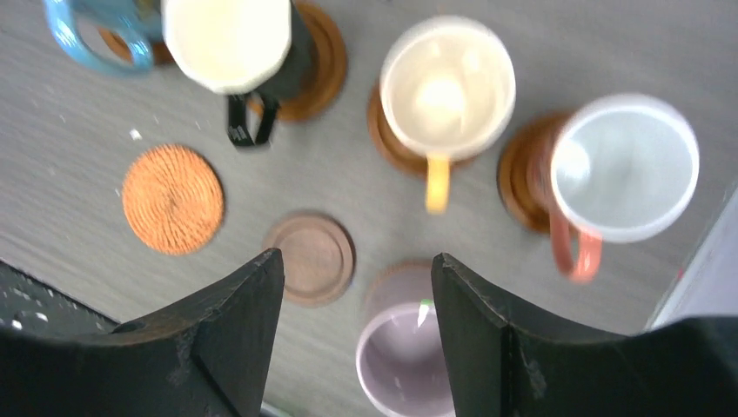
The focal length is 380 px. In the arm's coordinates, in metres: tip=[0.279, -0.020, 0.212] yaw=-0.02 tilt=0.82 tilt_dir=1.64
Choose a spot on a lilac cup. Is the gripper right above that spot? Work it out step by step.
Lilac cup: at (400, 362)
Spot straight below the gripper: (382, 220)
Offset right in the image ≈ 0.018 m
Offset up in the image ≈ -0.131 m
Image right, in the arm's axes = (cos(yaw), sin(yaw)) = (cos(-0.02), sin(-0.02)) = (1.000, -0.020)
Image up, in the arm's axes = (-sin(yaw), cos(yaw)) = (0.020, 1.000)
Move = offset right × image right + offset up × image up = 0.018 × (1.000, -0.020) + (-0.131) × (0.020, 1.000) = (0.015, -0.131) m
Target = tip + move = (0.279, -0.020) + (0.015, -0.131) = (0.294, -0.151) m
Length of the move = √(0.015² + (-0.131)²) = 0.132 m
Lined up (within 0.02 m)? 0.132 ≥ 0.02, so no
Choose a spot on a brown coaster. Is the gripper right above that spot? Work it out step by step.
Brown coaster: at (172, 191)
Spot straight below the gripper: (382, 220)
Offset right in the image ≈ -0.208 m
Offset up in the image ≈ 0.027 m
Image right, in the arm's axes = (cos(yaw), sin(yaw)) = (cos(-0.02), sin(-0.02)) = (1.000, -0.020)
Image up, in the arm's axes = (-sin(yaw), cos(yaw)) = (0.020, 1.000)
Move = offset right × image right + offset up × image up = -0.208 × (1.000, -0.020) + 0.027 × (0.020, 1.000) = (-0.207, 0.031) m
Target = tip + move = (0.279, -0.020) + (-0.207, 0.031) = (0.072, 0.011) m
Length of the move = √((-0.207)² + 0.031²) = 0.209 m
Lined up (within 0.02 m)? 0.209 ≥ 0.02, so no
